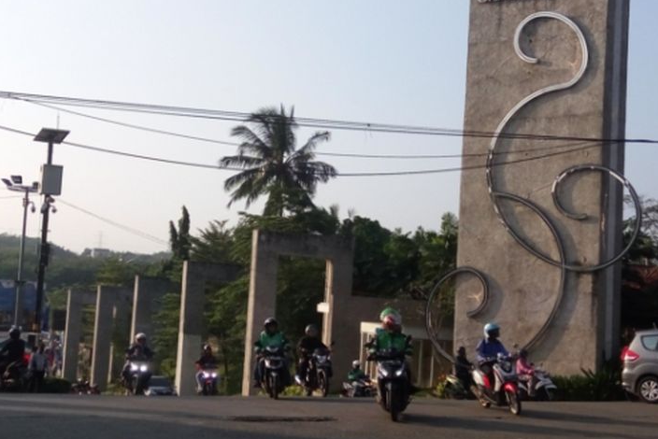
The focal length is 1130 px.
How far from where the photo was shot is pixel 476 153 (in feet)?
95.8

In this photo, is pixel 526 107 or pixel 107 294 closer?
pixel 526 107

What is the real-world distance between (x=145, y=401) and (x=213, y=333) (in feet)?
120

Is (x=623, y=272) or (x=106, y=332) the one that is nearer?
(x=623, y=272)

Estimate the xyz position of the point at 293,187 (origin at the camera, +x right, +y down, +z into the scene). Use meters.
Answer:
(-1.87, -1.68, 59.05)

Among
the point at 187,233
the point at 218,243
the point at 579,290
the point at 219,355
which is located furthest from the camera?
the point at 187,233

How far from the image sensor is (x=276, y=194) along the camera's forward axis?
5441 cm

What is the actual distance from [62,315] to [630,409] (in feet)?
213

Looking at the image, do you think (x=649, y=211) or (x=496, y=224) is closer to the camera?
(x=496, y=224)

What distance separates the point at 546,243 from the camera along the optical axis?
2786 cm

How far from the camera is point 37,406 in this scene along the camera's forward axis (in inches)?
625

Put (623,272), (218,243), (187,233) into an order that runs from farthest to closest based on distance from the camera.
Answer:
(187,233) → (218,243) → (623,272)

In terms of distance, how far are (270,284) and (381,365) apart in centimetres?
2088

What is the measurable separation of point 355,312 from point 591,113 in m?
15.1

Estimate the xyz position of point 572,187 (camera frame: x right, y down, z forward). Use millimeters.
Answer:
(5953, -788, 27597)

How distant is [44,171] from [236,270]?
1057 cm

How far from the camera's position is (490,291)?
93.9 ft

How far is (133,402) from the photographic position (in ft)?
59.0

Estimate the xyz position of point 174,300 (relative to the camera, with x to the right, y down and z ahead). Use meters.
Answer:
(-8.21, 4.29, 60.46)

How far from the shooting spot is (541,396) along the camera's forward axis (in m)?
24.9

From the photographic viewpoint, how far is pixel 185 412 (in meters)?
15.5

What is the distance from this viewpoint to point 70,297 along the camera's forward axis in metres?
60.3

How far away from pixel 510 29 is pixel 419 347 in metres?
15.7
